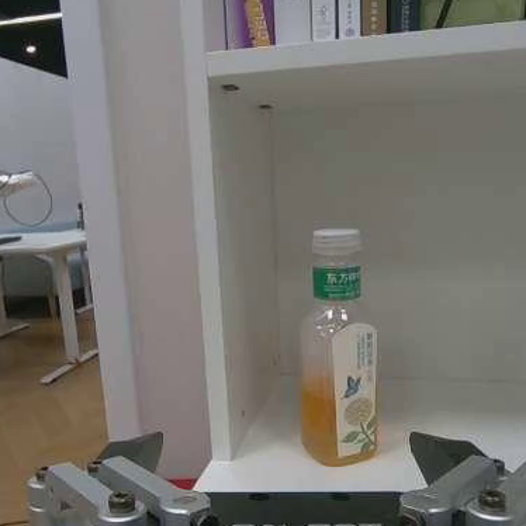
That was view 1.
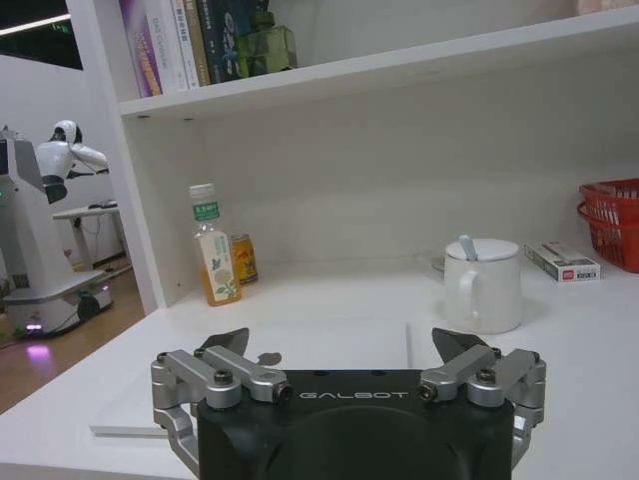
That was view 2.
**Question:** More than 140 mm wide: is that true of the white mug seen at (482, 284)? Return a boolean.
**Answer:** false

